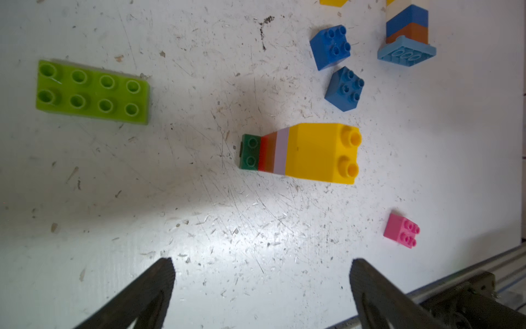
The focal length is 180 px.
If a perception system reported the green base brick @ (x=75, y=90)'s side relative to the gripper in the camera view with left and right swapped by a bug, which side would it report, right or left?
Right.
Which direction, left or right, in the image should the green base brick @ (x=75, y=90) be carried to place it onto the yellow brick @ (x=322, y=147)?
Right.
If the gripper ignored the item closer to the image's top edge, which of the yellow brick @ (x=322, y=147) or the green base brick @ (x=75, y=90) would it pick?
The yellow brick.
